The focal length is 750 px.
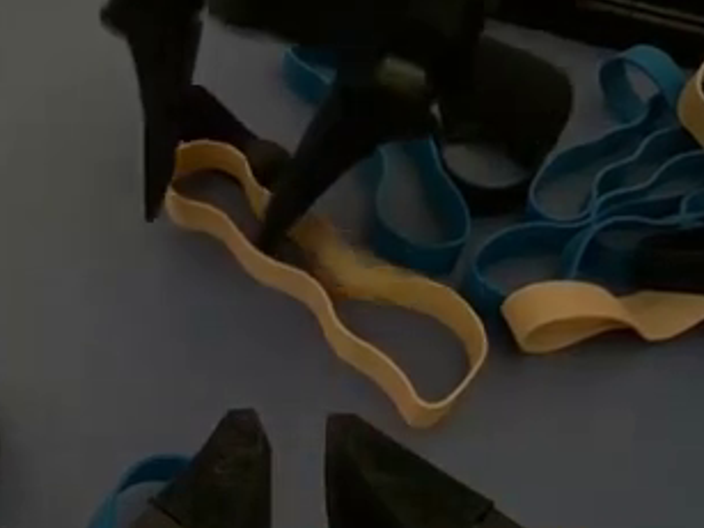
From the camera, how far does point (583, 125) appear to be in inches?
15.02

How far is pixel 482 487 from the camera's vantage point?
23.6cm

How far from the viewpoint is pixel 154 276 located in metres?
0.271

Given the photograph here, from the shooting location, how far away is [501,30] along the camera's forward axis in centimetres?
43.9

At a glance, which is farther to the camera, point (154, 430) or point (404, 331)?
point (404, 331)

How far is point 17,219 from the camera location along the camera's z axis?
11.02 inches

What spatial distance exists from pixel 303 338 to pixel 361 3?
0.392ft

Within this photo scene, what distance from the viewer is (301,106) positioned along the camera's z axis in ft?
1.183

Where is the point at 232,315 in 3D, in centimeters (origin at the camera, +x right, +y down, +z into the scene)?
(-4.4, 1.9, 26.6)

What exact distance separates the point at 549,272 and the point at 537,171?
0.053 meters

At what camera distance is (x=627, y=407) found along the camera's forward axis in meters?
0.269

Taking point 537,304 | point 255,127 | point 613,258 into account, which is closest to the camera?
point 537,304

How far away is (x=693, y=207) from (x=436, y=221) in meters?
0.103

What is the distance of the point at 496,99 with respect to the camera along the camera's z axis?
0.245m

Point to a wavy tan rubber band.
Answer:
(340, 304)

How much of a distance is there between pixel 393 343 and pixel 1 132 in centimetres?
19.6

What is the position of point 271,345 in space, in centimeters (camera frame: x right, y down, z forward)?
(-2.9, 2.9, 25.9)

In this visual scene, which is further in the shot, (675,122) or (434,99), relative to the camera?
(675,122)
